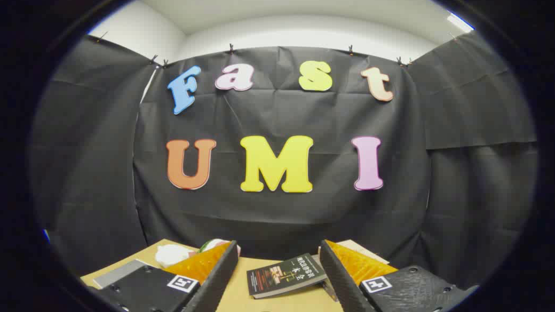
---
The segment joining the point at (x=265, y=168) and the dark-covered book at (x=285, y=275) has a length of 0.563 metres.
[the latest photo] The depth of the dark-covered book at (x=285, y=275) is 0.441 metres.
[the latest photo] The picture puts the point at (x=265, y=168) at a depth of 0.837 metres.
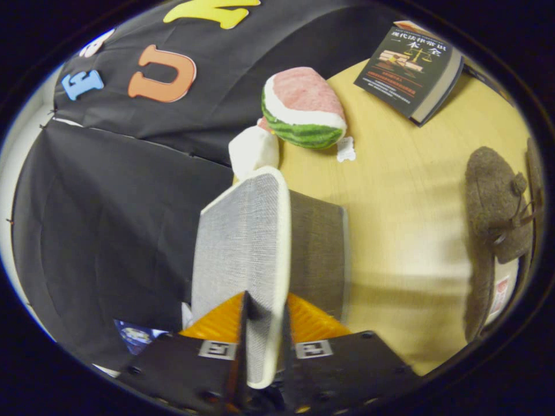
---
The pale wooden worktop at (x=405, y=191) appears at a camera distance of 0.213 metres.
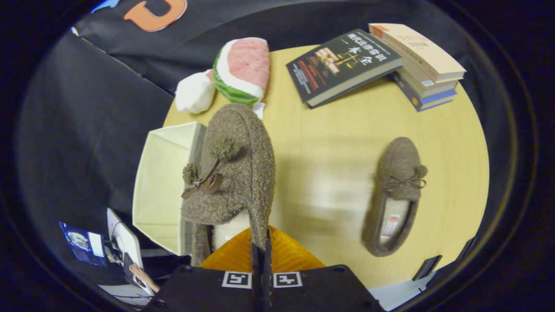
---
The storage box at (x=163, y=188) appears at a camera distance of 0.360 metres.
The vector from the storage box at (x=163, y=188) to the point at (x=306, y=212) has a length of 0.359 metres.
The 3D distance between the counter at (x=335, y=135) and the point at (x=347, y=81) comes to 0.139 metres.
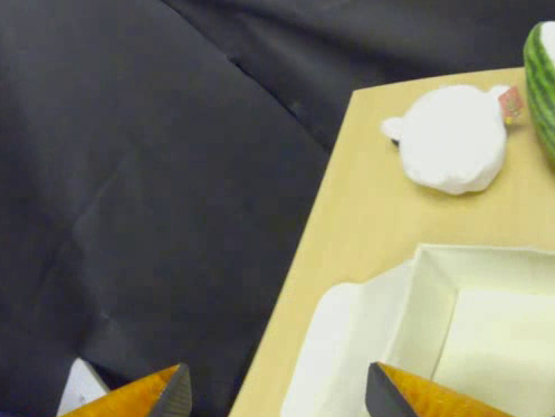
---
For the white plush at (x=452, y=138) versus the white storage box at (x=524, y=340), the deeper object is the white plush.
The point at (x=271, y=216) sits 1.014 metres from the camera.
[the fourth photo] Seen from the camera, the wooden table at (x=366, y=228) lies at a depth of 0.527 metres.
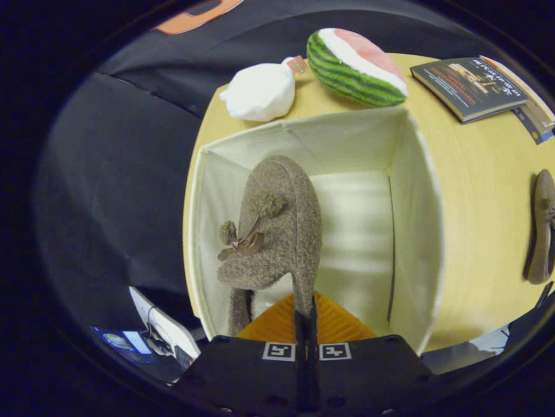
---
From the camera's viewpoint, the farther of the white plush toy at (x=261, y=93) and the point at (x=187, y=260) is the point at (x=187, y=260).
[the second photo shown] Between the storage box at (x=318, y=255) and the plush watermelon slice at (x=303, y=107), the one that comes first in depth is the storage box.
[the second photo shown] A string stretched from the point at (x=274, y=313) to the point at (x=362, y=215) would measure 0.210 metres.
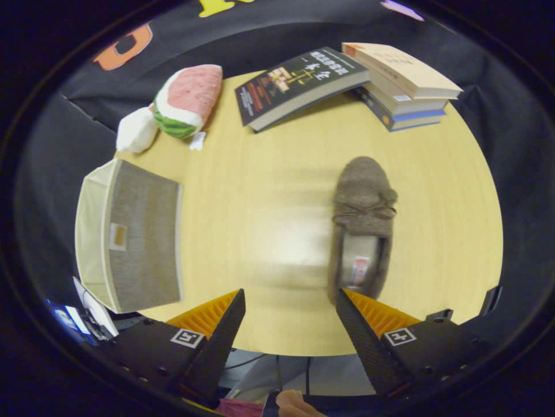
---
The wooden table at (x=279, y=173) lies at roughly 0.317 metres from the camera.
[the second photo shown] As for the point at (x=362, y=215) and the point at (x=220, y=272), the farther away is the point at (x=362, y=215).
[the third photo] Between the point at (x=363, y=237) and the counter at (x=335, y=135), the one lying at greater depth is the counter at (x=335, y=135).
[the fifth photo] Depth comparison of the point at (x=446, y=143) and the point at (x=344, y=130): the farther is the point at (x=446, y=143).
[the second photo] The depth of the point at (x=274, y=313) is 0.110 metres.
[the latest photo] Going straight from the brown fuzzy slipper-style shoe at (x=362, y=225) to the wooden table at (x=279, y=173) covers 0.182 metres.
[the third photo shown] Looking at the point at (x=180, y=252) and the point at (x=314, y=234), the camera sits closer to the point at (x=180, y=252).
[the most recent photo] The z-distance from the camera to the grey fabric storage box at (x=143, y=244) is 0.245 metres.
